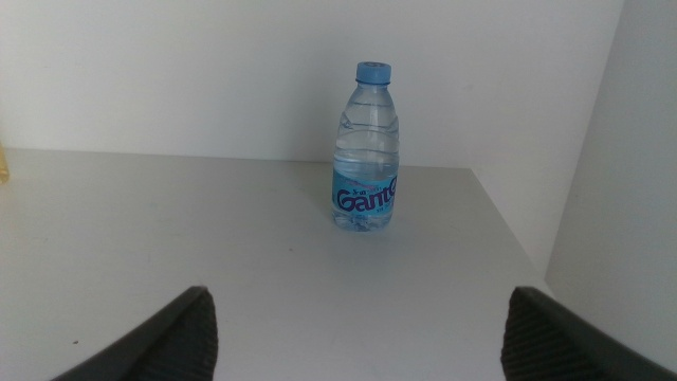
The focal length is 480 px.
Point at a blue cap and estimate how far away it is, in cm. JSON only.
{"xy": [372, 70], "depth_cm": 45.9}
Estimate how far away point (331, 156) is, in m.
0.666
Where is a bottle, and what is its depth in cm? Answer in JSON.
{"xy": [367, 137], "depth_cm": 47.0}
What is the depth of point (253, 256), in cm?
45.4
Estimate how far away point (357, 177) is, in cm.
47.7
